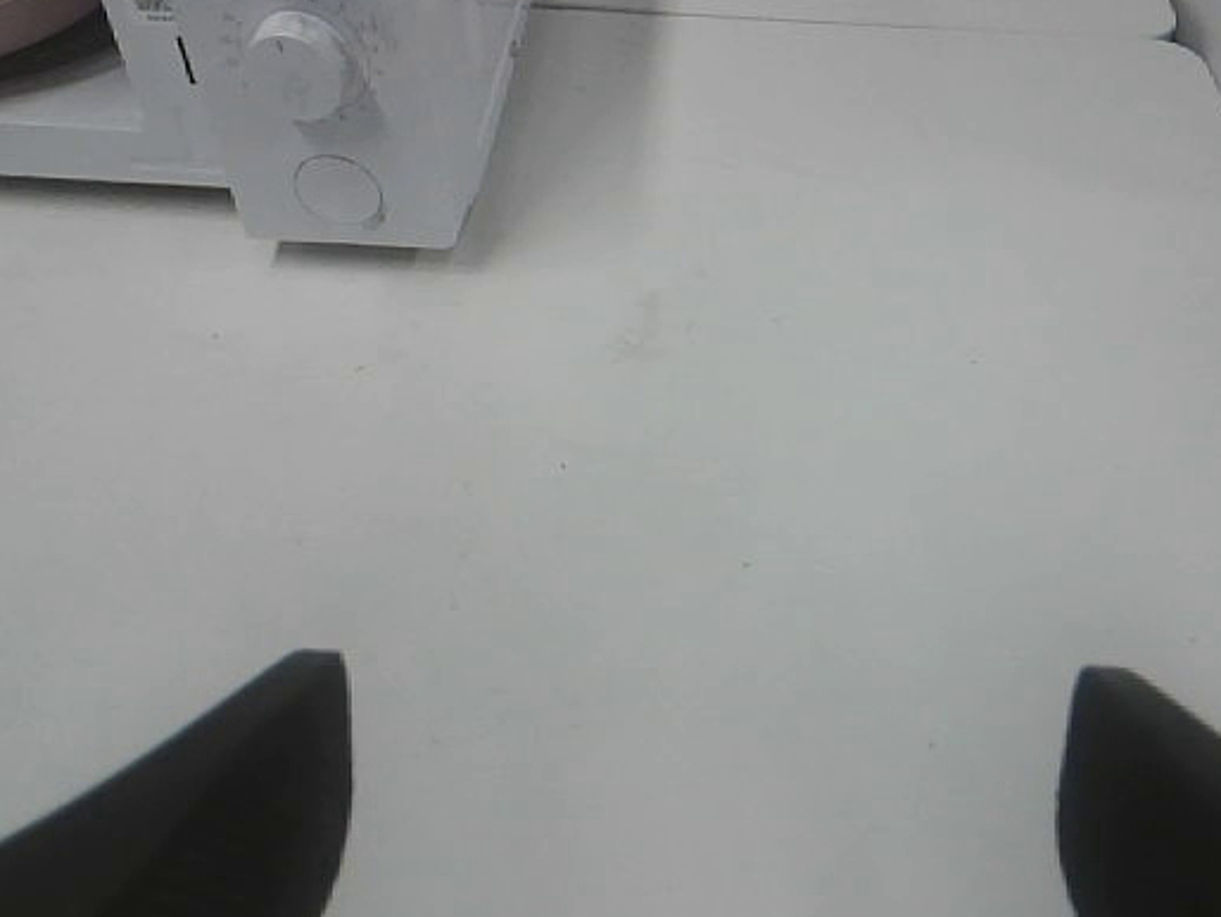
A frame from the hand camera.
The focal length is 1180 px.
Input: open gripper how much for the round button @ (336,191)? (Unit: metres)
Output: Around 0.036 metres across.
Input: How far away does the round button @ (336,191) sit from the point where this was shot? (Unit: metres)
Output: Close to 0.499 metres.
